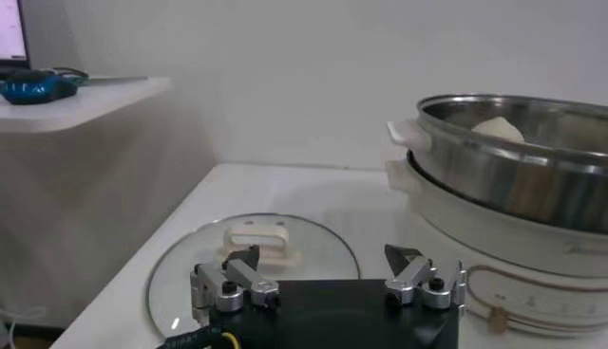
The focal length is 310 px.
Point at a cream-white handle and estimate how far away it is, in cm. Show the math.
Pixel: (408, 135)
Edge pixels: (389, 135), (428, 135)
Apparent size = 428 - 389 = 39 px
Physical size ~ 4.5 cm
Distance = focal length * physical size / apparent size = 310 * 4.5 / 39 = 35.8 cm
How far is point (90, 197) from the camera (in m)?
0.855
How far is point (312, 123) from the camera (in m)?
0.726
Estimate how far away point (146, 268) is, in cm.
43.6
